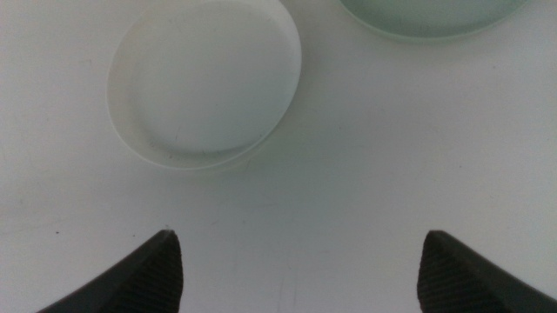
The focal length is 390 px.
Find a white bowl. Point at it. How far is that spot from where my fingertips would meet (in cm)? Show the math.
Where the fingertips would meet: at (300, 260), depth ≈ 11.9 cm
White bowl: at (206, 83), depth ≈ 37.2 cm
Ahead = object depth − fingertip depth = 37.2 − 11.9 = 25.3 cm
Right of the fingertips ≈ -7.5 cm
Down from the fingertips ≈ -10.0 cm
Distance = √(ahead² + right² + down²) = √(25.3² + (-7.5)² + (-10.0)²) = 28.2 cm
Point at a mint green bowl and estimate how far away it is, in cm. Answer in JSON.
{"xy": [432, 16], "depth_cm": 34.3}
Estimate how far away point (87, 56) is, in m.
0.404
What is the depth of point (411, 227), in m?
0.299
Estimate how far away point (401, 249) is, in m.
0.297
